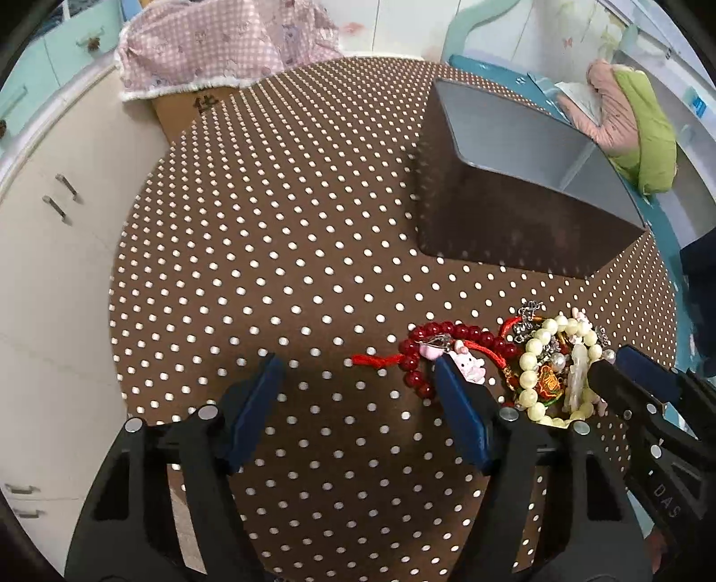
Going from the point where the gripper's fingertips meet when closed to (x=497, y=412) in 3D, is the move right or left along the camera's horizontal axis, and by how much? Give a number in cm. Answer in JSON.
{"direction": "right", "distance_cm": 4.5}

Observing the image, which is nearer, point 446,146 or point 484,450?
point 484,450

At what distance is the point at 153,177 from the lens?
17.6 cm

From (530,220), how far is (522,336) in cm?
6.6

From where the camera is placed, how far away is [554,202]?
0.324ft

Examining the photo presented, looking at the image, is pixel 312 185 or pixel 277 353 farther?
pixel 312 185

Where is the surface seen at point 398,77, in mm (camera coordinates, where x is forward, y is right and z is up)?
(262, 50, 260)

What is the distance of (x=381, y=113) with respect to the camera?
218 mm

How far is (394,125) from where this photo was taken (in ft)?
0.69

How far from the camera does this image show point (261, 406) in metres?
0.09

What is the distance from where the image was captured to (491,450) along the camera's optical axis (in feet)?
0.20

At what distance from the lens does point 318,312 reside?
0.14 m

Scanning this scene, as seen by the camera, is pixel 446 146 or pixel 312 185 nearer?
pixel 446 146

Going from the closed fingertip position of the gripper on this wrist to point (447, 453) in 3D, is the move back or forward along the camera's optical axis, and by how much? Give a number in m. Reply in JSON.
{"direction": "back", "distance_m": 0.021}

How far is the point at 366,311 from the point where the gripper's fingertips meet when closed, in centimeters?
2.5

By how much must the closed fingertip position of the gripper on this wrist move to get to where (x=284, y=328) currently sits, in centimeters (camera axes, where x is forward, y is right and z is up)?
(0.2, -3.7, 1.5)

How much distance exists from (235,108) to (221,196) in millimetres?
140

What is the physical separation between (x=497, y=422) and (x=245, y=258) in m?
0.14

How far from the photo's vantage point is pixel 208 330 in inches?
5.10

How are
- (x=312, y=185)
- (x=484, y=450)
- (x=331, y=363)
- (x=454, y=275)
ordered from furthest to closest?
(x=312, y=185)
(x=454, y=275)
(x=331, y=363)
(x=484, y=450)

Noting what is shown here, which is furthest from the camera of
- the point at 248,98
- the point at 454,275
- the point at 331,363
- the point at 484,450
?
the point at 248,98

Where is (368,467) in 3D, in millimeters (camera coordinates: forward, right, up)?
(106, 5, -82)

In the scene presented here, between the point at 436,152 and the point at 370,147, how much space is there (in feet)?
0.29

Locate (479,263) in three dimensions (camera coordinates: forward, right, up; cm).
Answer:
(15.5, 7.3, 1.5)

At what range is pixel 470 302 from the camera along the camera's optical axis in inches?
5.66

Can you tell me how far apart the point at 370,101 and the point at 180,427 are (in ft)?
0.95

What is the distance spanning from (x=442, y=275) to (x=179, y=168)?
0.728ft
